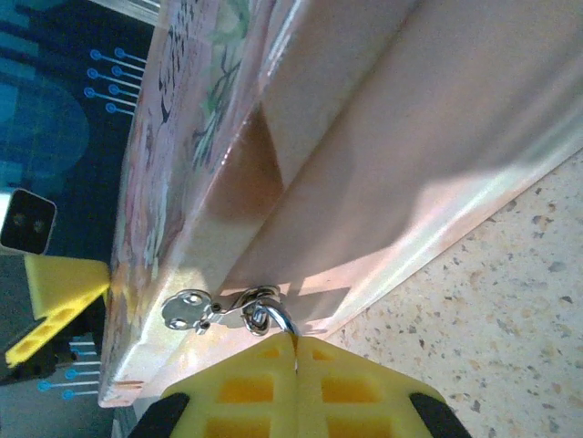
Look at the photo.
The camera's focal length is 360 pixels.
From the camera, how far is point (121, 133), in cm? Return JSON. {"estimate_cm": 69.7}
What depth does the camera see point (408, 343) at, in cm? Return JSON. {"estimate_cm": 12.7}
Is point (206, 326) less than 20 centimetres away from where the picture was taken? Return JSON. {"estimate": true}
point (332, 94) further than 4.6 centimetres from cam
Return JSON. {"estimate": true}
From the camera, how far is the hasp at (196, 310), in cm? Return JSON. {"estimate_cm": 10.5}
